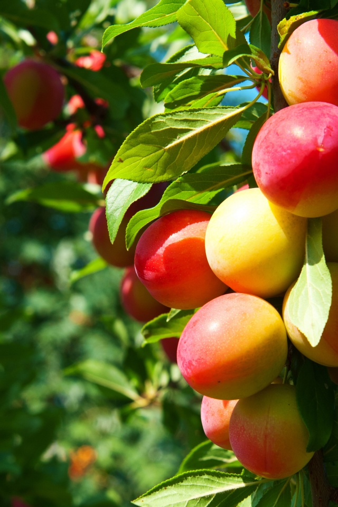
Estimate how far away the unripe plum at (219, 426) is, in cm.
66.0
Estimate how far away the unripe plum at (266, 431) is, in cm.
62.8
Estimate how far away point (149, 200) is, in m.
0.828
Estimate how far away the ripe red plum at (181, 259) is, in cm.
65.4
